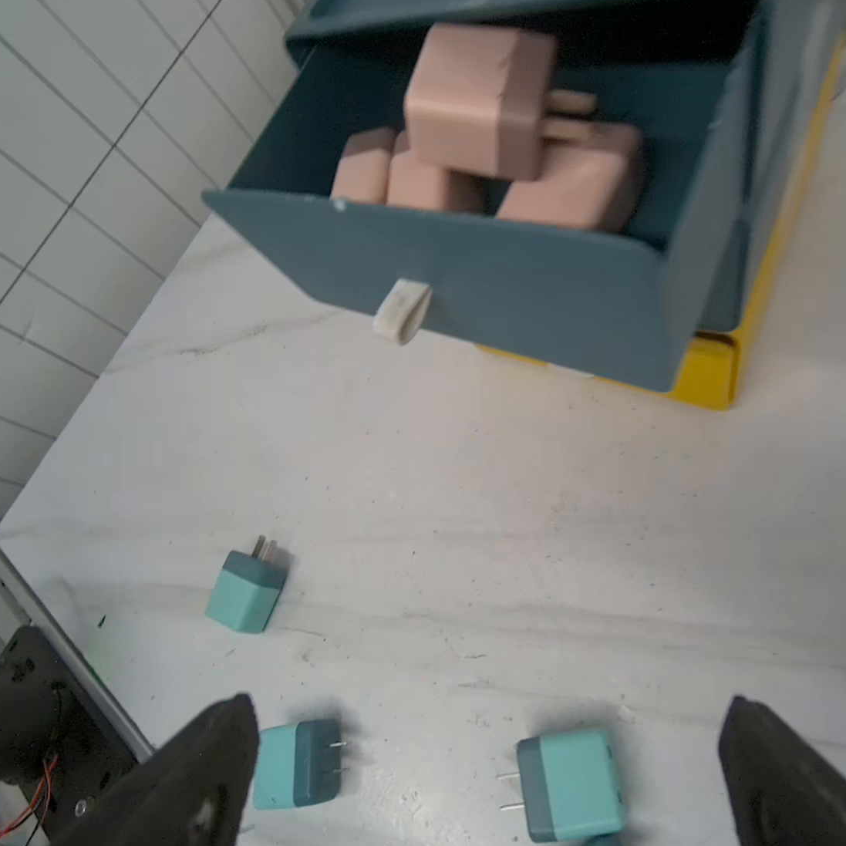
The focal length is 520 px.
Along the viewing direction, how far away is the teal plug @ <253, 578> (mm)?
367 mm or so.
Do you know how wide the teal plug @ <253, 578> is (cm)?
About 4.4 cm.
